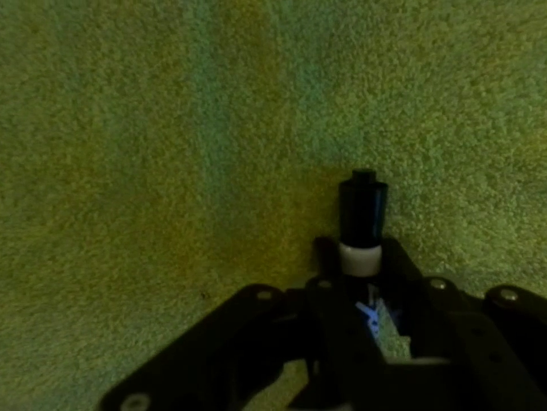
Q: What's the camera's distance to the point at (174, 77) (centimetres)? Tell me briefly.
A: Around 15.6cm.
Q: What's the camera's distance to the point at (116, 110) (centimetres)? Tell me briefly.
A: Approximately 16.0cm.
Q: Depth to the pen at (362, 213), please. Report lengths in centimetres. Tell me briefly.
A: Around 15.2cm.
Q: The point at (506, 364) and the point at (159, 87): which of them is farther from the lens? Answer in a sentence.
A: The point at (159, 87) is farther.
Q: Is the point at (132, 184) nearer to the point the photo was taken from than the point at (359, 391)? Reply YES or NO.
A: NO.
Q: How long would a straight line from the point at (132, 184) to the pen at (362, 213) be (centimetres)? Tell me briefly.
A: Roughly 9.0cm.
